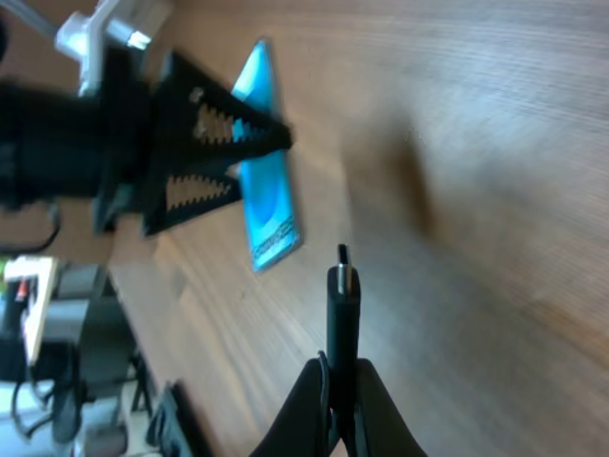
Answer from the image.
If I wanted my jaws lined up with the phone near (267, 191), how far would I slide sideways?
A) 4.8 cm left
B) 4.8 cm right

A) 4.8 cm left

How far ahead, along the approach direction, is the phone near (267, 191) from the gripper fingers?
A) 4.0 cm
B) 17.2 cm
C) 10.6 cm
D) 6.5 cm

B) 17.2 cm

